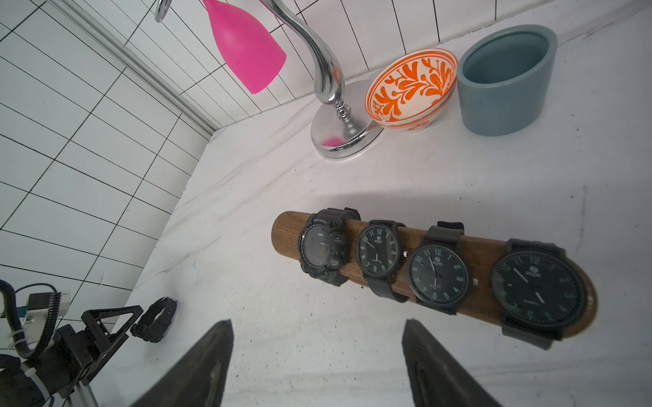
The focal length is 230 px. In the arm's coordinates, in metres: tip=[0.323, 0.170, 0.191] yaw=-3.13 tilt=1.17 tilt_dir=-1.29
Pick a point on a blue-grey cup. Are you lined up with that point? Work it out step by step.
Blue-grey cup: at (506, 65)
Going straight down, the gripper lands at: (416, 362)
Offset right in the image: about 0.167 m
Offset up in the image: about 0.242 m
Image right, in the arm's axes = (cos(yaw), sin(yaw)) = (cos(-3.13), sin(-3.13)) = (-1.000, -0.012)
Image up, in the arm's axes = (-sin(yaw), cos(yaw)) = (0.012, -1.000)
Move = offset right * image right + offset up * image up = 0.167 * (-1.000, -0.012) + 0.242 * (0.012, -1.000) = (-0.164, -0.244) m
New position = tip + move = (0.323, 0.170) + (-0.164, -0.244) = (0.159, -0.074) m
Length of the move = sqrt((-0.164)^2 + (-0.244)^2) = 0.294 m
Lined up (within 0.02 m)? 0.294 >= 0.02, so no
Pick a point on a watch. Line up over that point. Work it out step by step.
Watch: at (322, 245)
Going straight down, the gripper lands at: (416, 362)
Offset right in the image: about -0.042 m
Offset up in the image: about 0.081 m
Image right, in the arm's axes = (cos(yaw), sin(yaw)) = (cos(-3.13), sin(-3.13)) = (-1.000, -0.012)
Image up, in the arm's axes = (-sin(yaw), cos(yaw)) = (0.012, -1.000)
Move = offset right * image right + offset up * image up = -0.042 * (-1.000, -0.012) + 0.081 * (0.012, -1.000) = (0.043, -0.080) m
New position = tip + move = (0.323, 0.170) + (0.043, -0.080) = (0.366, 0.090) m
Length of the move = sqrt(0.043^2 + (-0.080)^2) = 0.091 m
Lined up before moving (within 0.02 m)? 0.091 >= 0.02, so no
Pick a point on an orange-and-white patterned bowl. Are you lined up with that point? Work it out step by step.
Orange-and-white patterned bowl: at (411, 91)
Going straight down, the gripper lands at: (416, 362)
Offset right in the image: about 0.078 m (measured in the arm's xy plane; from this camera angle, the point appears left of the landing spot)
Offset up in the image: about 0.310 m
Image right, in the arm's axes = (cos(yaw), sin(yaw)) = (cos(-3.13), sin(-3.13)) = (-1.000, -0.012)
Image up, in the arm's axes = (-sin(yaw), cos(yaw)) = (0.012, -1.000)
Move = offset right * image right + offset up * image up = 0.078 * (-1.000, -0.012) + 0.310 * (0.012, -1.000) = (-0.074, -0.311) m
New position = tip + move = (0.323, 0.170) + (-0.074, -0.311) = (0.249, -0.141) m
Length of the move = sqrt((-0.074)^2 + (-0.311)^2) = 0.320 m
Lined up (within 0.02 m)? 0.320 >= 0.02, so no
